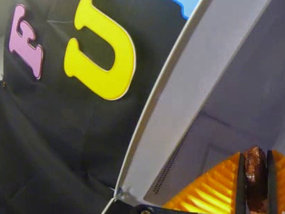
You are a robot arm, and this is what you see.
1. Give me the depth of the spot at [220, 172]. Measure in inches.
Approximately 4.5in
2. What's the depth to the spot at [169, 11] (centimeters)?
Approximately 51.9cm
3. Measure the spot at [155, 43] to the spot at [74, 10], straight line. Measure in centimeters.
Approximately 37.0cm
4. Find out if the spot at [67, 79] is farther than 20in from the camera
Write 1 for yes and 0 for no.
1
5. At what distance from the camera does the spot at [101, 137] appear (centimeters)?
Approximately 84.7cm
